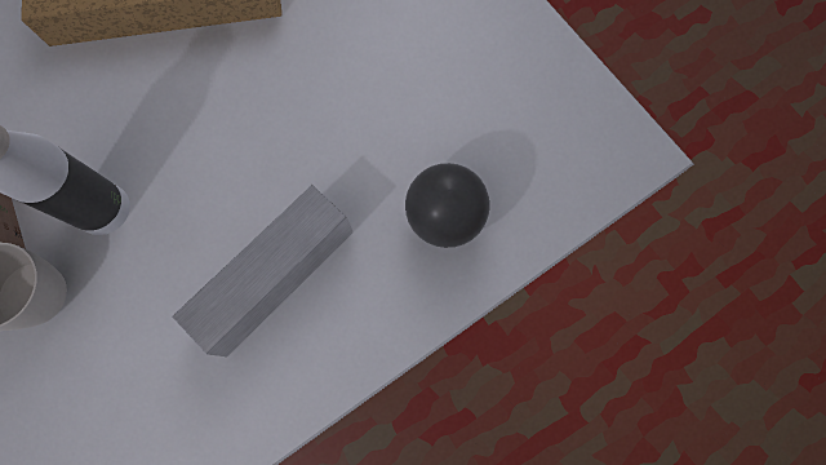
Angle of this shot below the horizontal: 75°
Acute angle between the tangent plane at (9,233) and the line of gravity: 0°
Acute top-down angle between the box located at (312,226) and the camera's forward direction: 44°
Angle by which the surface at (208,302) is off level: 0°
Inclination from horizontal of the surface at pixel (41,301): 85°
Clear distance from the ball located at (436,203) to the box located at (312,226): 4.7 centimeters
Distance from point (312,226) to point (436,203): 10.1 centimeters
